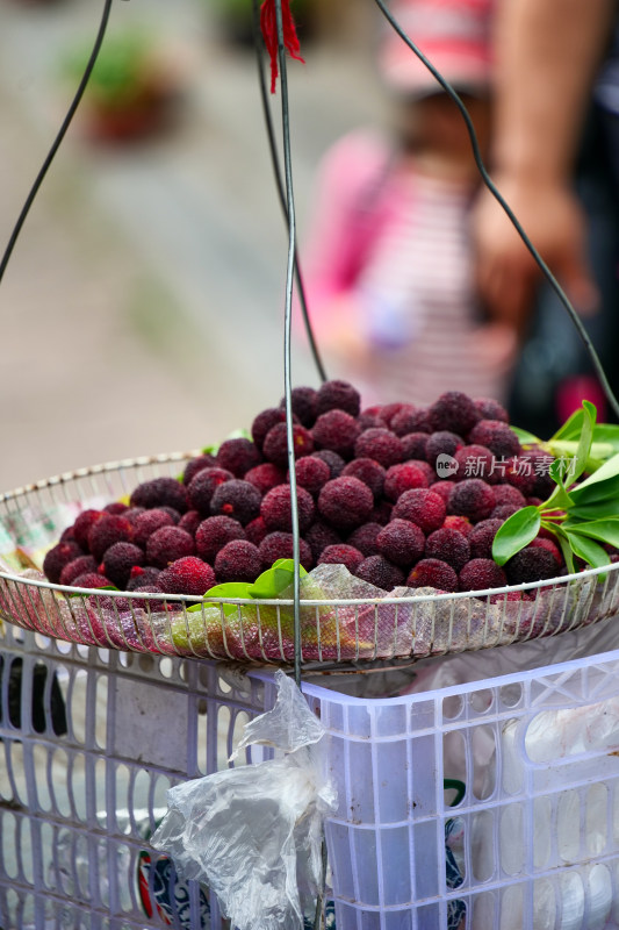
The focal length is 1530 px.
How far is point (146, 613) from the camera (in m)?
0.746
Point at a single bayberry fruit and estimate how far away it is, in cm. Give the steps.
Pixel: (186, 577)
Endpoints: (157, 580), (214, 574)
Size in the image = √((214 - 157)² + (580 - 574)²) = 57 px
Physical size ≈ 2.9 cm
Depth = focal length × physical size / size in the image = 1530 × 2.9 / 57 = 77.8 cm
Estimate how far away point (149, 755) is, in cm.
79.8
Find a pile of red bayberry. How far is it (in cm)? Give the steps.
Pixel: (343, 502)
Endpoints: (47, 555), (548, 474)
Size in the image = √((548 - 47)² + (555 - 474)²) = 508 px
Physical size ≈ 27.5 cm
Depth = focal length × physical size / size in the image = 1530 × 27.5 / 508 = 82.8 cm
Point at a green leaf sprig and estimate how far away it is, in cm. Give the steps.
Pixel: (256, 587)
Endpoints: (187, 612), (303, 569)
Size in the image = √((303 - 187)² + (612 - 569)²) = 124 px
Physical size ≈ 6.1 cm
Depth = focal length × physical size / size in the image = 1530 × 6.1 / 124 = 75.3 cm
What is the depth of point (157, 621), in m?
0.747
